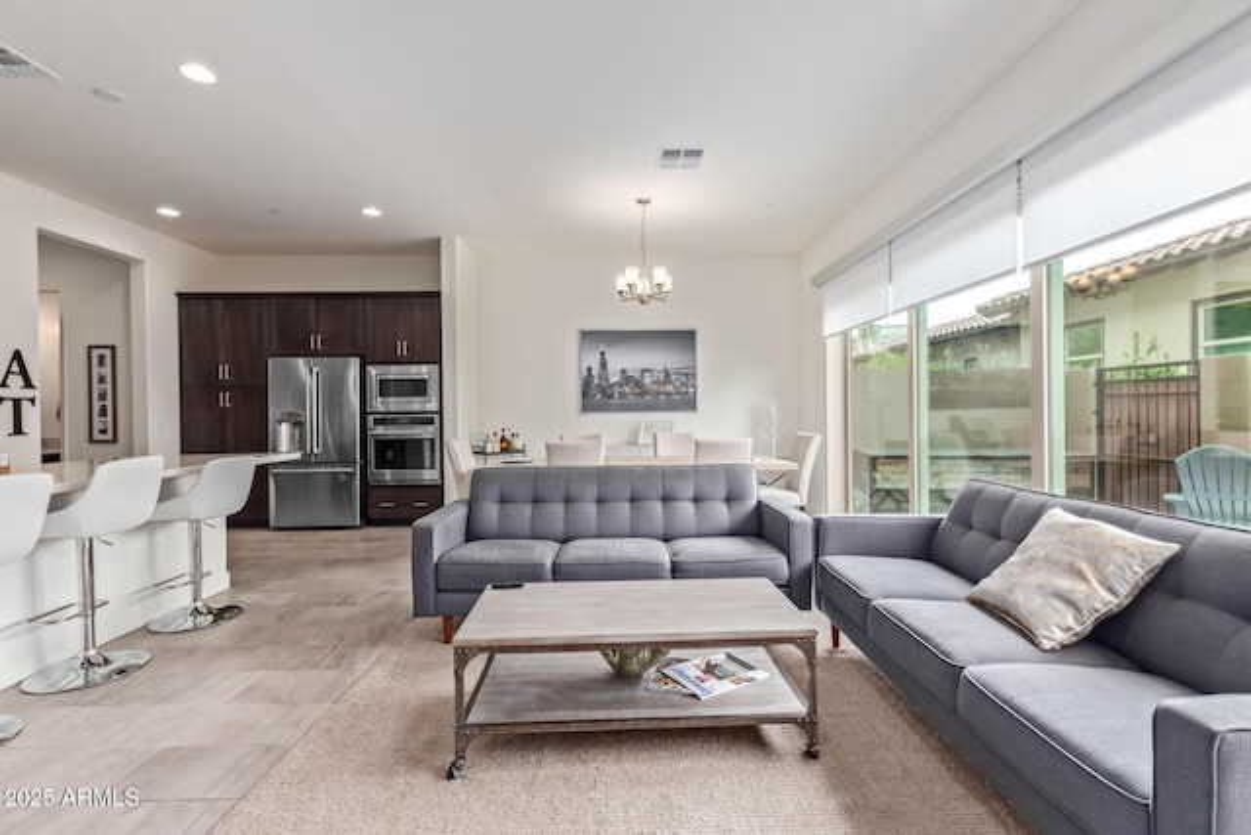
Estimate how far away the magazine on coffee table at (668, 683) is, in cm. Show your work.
Opposite edges: (645, 689), (688, 689)
Physical size ≈ 15.0 cm
Size in the image = 688 − 645 = 43 px
Focal length ≈ 620 px
Distance from the camera = focal length × physical size ÷ size in the image = 620 × 15.0 ÷ 43 = 216.3 cm
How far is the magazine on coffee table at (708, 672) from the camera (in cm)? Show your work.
Opposite edges: (661, 672), (768, 676)
Physical size ≈ 37.8 cm
Size in the image = √((768 − 661)² + (676 − 672)²) = 107 px
Distance from the camera = focal length × physical size ÷ size in the image = 620 × 37.8 ÷ 107 = 219.0 cm
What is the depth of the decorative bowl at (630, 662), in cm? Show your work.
Opposite edges: (600, 654), (668, 654)
Physical size ≈ 24.1 cm
Size in the image = 668 − 600 = 68 px
Distance from the camera = focal length × physical size ÷ size in the image = 620 × 24.1 ÷ 68 = 219.7 cm
